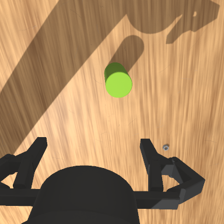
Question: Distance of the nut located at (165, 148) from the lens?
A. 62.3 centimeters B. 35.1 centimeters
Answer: B

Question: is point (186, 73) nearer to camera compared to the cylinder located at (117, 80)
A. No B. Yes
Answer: A

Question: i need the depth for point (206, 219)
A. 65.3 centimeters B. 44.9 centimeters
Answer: B

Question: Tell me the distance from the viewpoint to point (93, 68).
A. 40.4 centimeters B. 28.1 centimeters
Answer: B

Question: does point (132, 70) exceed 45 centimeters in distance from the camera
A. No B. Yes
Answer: A

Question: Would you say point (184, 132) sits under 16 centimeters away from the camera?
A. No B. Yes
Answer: A

